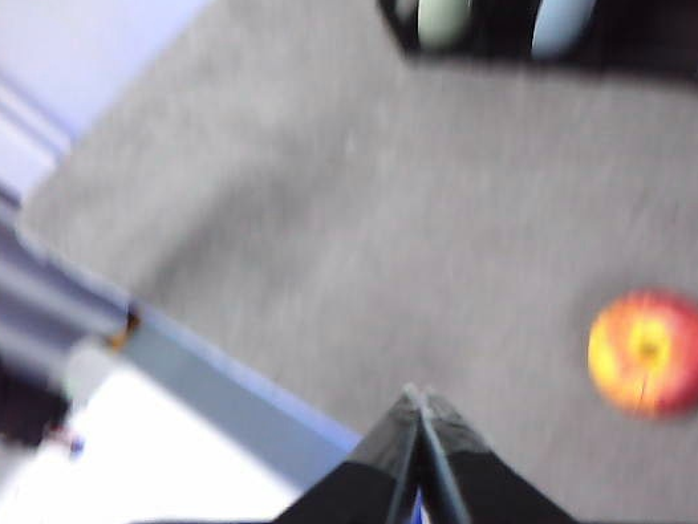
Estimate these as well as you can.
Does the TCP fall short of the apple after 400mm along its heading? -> no
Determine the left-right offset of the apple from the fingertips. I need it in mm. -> 125mm right, approximately.
